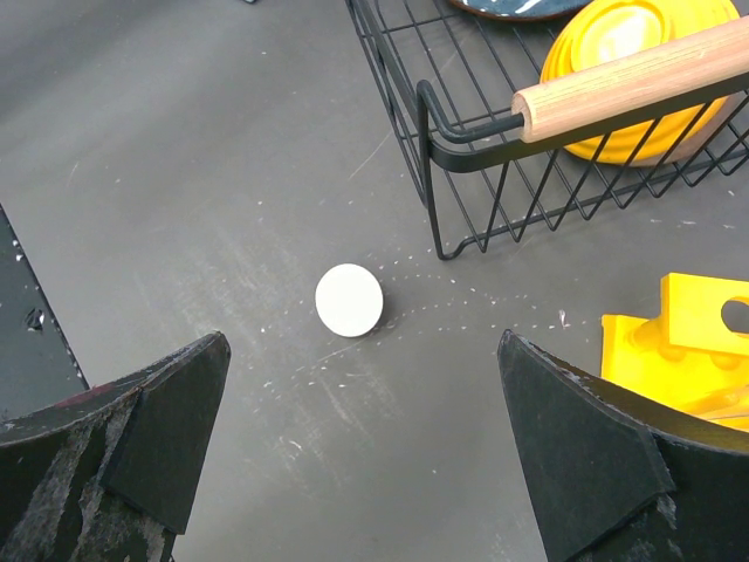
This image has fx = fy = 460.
Suppose the wooden stick at 576,100 leans over sideways onto the white disc at 349,293. Which side of the wooden stick at 576,100 should be propped, left or right, camera's view? left
Would it be correct to say the white disc at 349,293 sits farther from the lens than the wooden stick at 576,100? yes
If a text caption were centered exactly between the wooden stick at 576,100 and the white disc at 349,293, on which side of the caption would the wooden stick at 576,100 be: left or right? right
